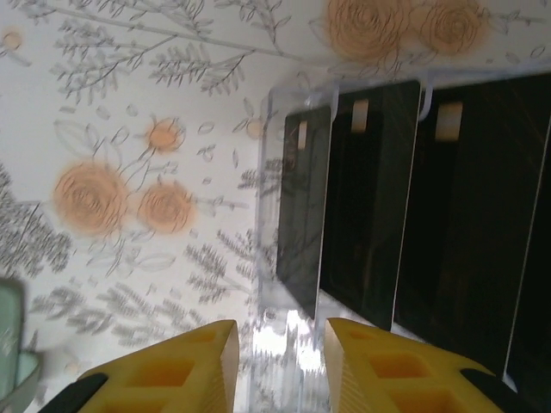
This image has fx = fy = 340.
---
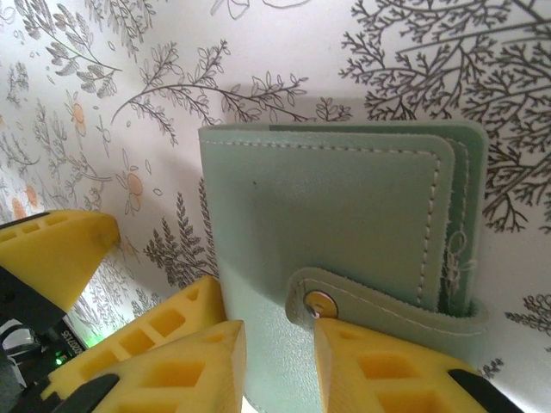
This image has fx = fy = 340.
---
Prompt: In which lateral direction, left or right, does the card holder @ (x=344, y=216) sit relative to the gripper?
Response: Right.

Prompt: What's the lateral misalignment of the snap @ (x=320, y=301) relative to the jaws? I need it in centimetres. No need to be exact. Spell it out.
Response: Right by one centimetre.

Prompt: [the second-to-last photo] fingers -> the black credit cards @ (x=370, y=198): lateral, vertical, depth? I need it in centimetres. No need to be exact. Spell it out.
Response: Right by three centimetres, then up by two centimetres, then forward by four centimetres.

